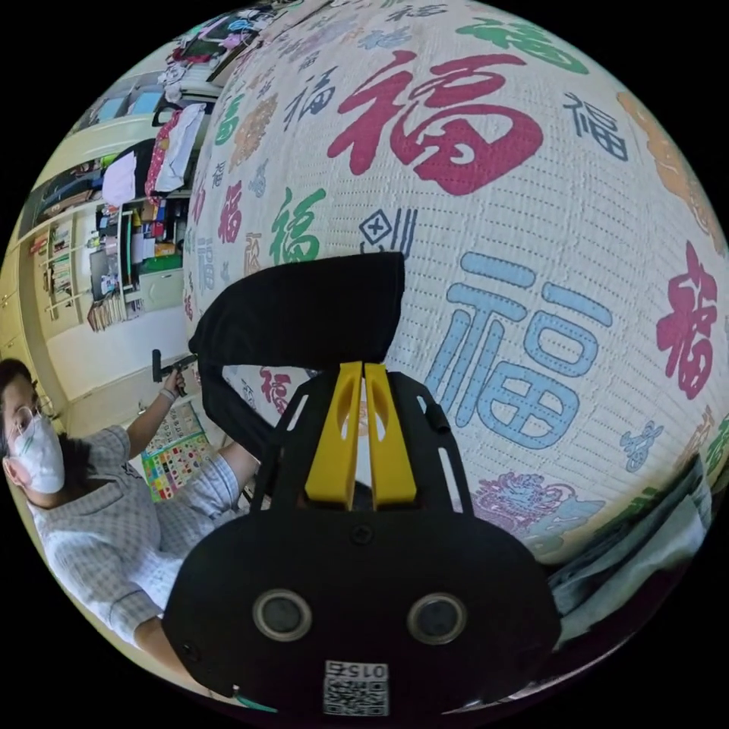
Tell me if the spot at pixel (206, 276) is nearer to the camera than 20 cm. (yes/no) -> no
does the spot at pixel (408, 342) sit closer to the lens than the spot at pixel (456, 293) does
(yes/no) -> no
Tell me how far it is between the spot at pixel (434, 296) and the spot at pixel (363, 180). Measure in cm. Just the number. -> 14.0
